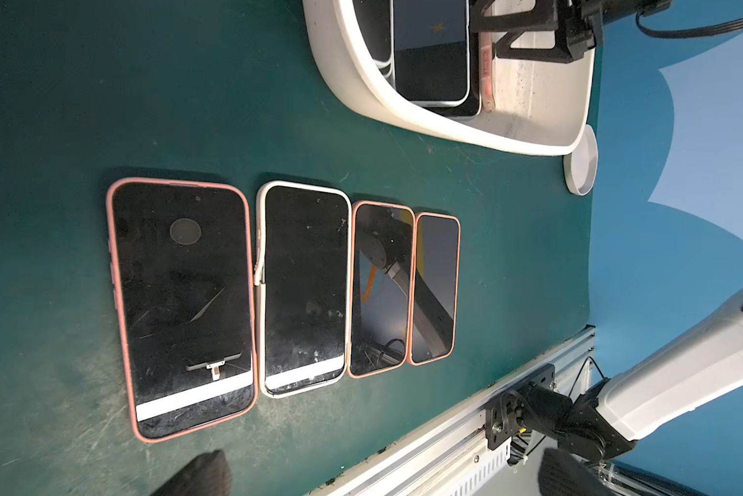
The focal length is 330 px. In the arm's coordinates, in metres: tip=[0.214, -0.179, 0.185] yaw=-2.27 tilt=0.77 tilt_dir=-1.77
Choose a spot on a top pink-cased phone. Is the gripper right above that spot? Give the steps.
Top pink-cased phone: at (421, 214)
Spot straight below the gripper: (226, 320)
Error right in the image ≈ 0.190 m
Error up in the image ≈ 0.066 m
Image right, in the arm's axes = (cos(yaw), sin(yaw)) = (cos(-2.27), sin(-2.27)) = (-0.644, -0.765)
Image up, in the arm's axes = (-sin(yaw), cos(yaw)) = (0.765, -0.644)
Move = error right × image right + error up × image up = 0.190 × (-0.644, -0.765) + 0.066 × (0.765, -0.644) = (-0.072, -0.188) m
New position = tip + move = (0.214, -0.179) + (-0.072, -0.188) = (0.142, -0.367) m
Distance to move = √((-0.072)² + (-0.188)²) = 0.201 m
Lined up (within 0.02 m)? 0.201 ≥ 0.02, so no
